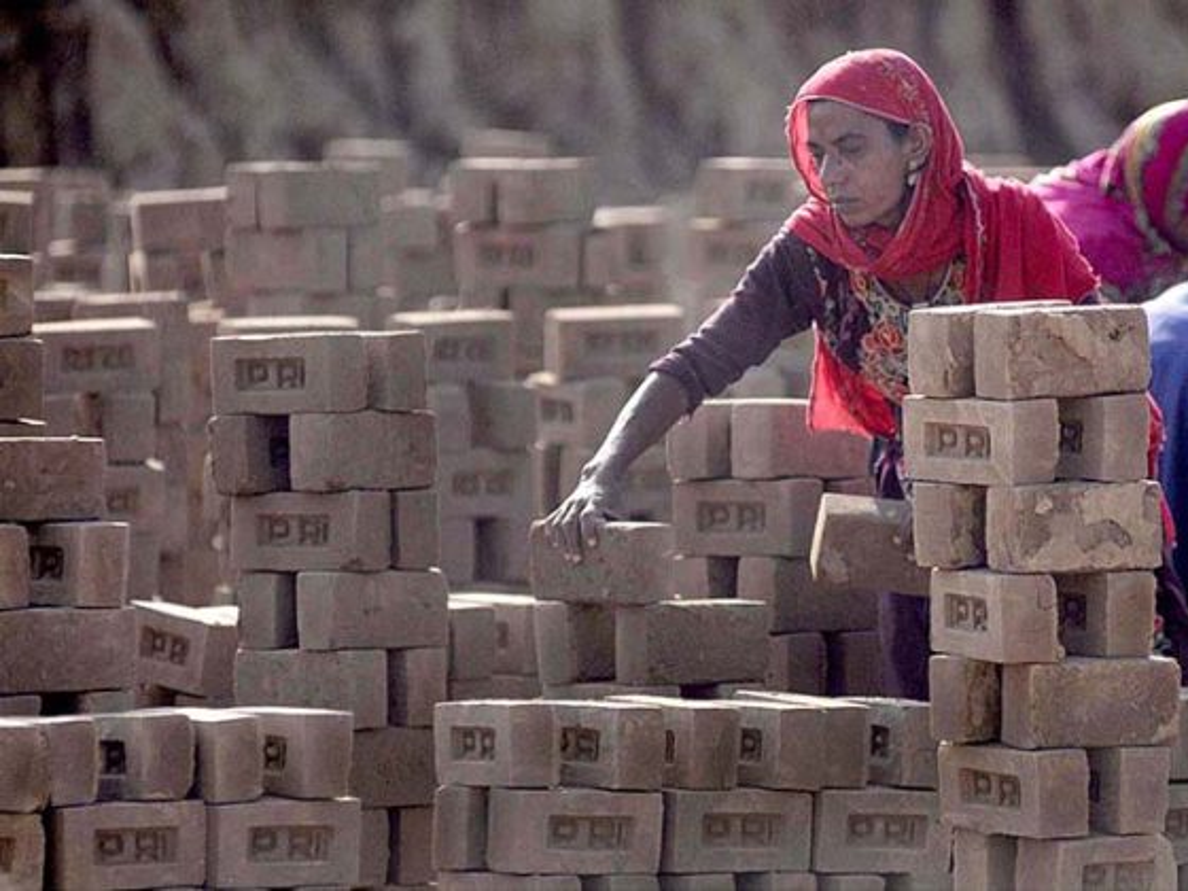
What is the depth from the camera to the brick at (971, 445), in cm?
1282.0
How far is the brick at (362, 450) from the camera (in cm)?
1547.7
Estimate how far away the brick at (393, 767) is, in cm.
1564.1
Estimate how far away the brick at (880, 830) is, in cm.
1430.5
